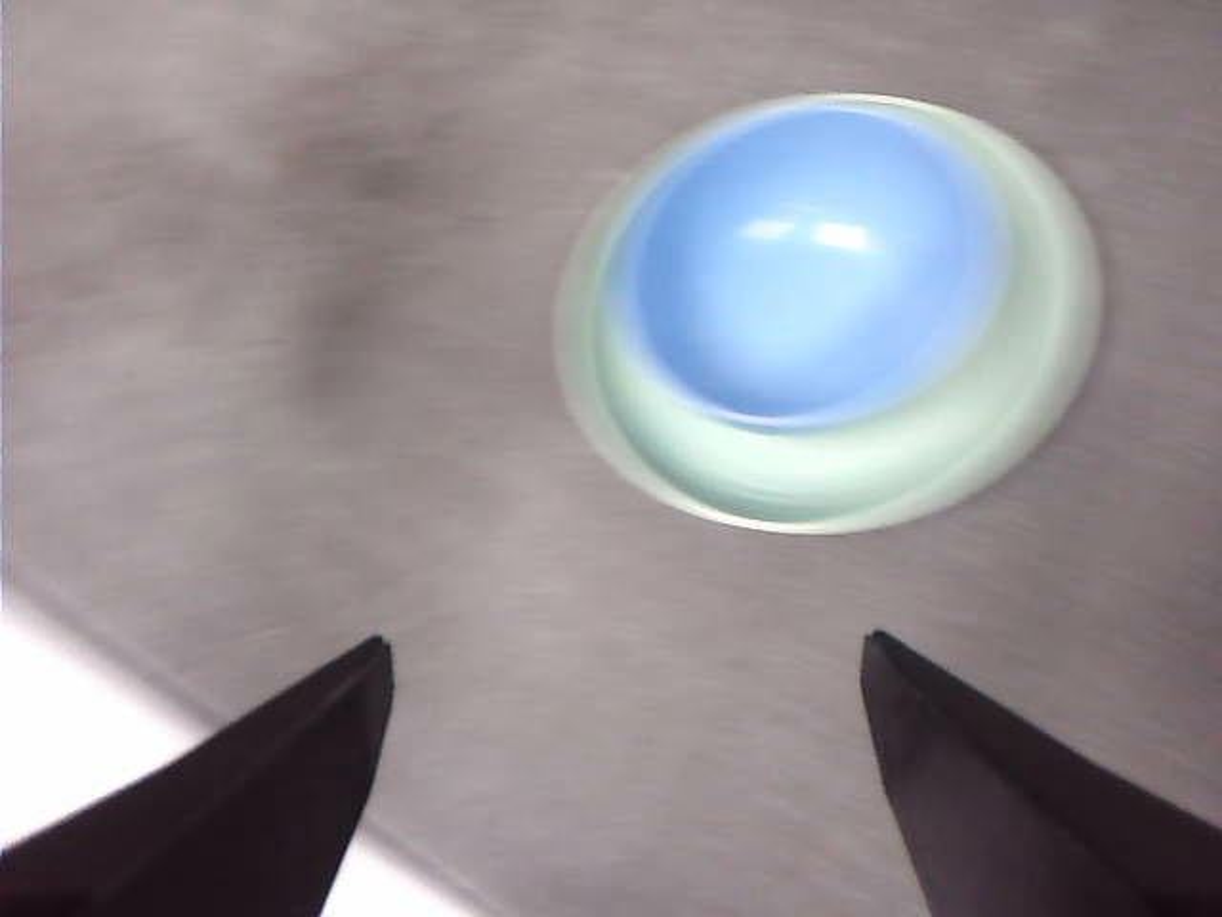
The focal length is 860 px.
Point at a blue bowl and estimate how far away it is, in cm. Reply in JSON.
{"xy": [808, 266], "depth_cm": 37.9}
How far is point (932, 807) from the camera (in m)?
0.100
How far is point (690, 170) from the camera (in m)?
0.359
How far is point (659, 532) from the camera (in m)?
0.355
